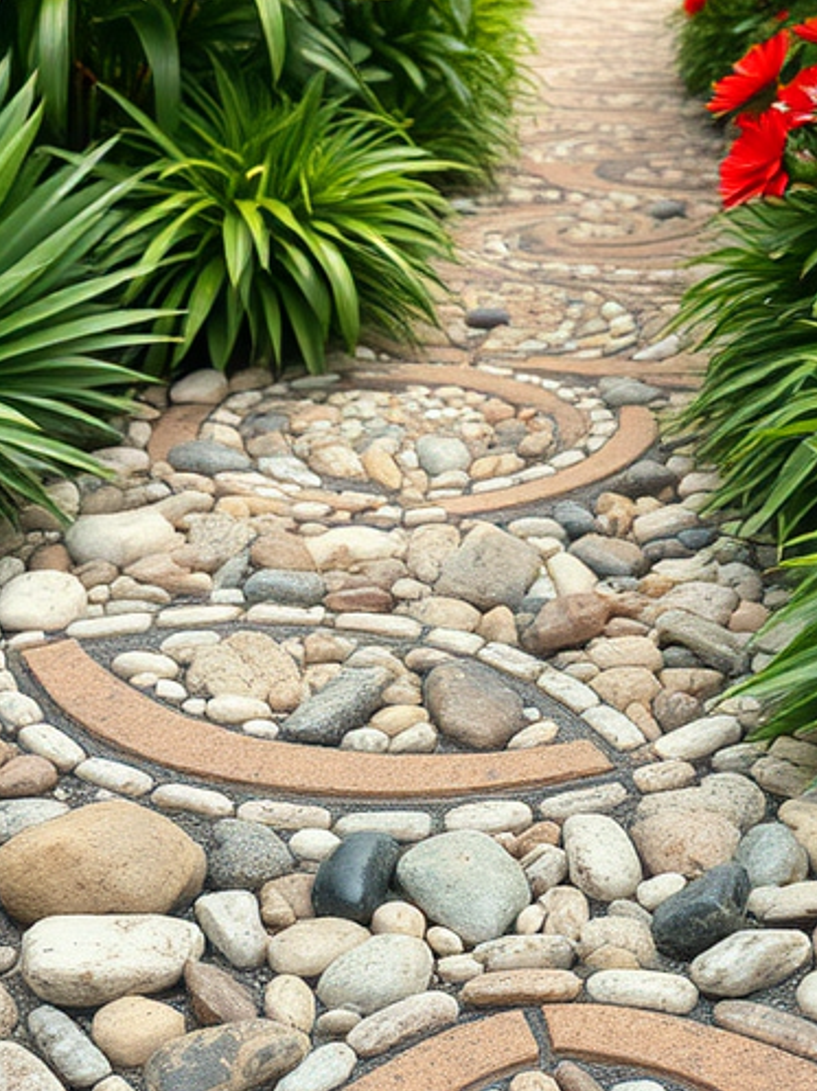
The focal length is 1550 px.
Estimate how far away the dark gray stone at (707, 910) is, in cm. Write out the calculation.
Endpoints: (655, 942), (749, 884)
Physical size ~ 11.7 cm
Apparent size = sqrt((749 - 655)**2 + (942 - 884)**2) = 110 px
Depth = focal length * physical size / apparent size = 1550 * 11.7 / 110 = 164.9 cm
